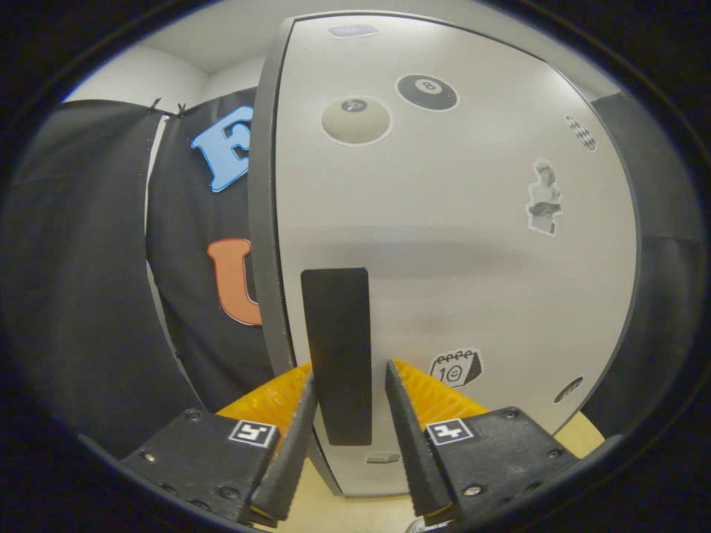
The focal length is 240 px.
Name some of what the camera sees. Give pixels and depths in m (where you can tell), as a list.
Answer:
- shoe cabinet door (457,258): 0.145 m
- black cloth wall (87,295)
- tall black handle (335,326)
- dark panel (668,295)

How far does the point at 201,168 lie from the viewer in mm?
651

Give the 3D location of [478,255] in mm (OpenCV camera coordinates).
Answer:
(82, -8, 144)

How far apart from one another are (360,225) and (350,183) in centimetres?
3.1

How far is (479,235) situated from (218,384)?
0.951 metres

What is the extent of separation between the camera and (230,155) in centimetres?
65.4

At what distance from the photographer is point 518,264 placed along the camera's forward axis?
0.475 feet

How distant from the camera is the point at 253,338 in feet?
2.150

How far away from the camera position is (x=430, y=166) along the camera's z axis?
0.453ft

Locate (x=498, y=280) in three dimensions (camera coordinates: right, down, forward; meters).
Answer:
(0.101, 0.011, 0.146)

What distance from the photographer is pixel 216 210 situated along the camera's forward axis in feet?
2.162

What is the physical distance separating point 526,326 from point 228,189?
827mm

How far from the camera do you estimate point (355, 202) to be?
14.3 centimetres

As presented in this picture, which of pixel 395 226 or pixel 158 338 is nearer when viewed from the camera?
pixel 395 226

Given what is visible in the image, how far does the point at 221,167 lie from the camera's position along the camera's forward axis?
657 millimetres

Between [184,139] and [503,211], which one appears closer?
[503,211]

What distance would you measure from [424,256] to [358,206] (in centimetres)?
5.4
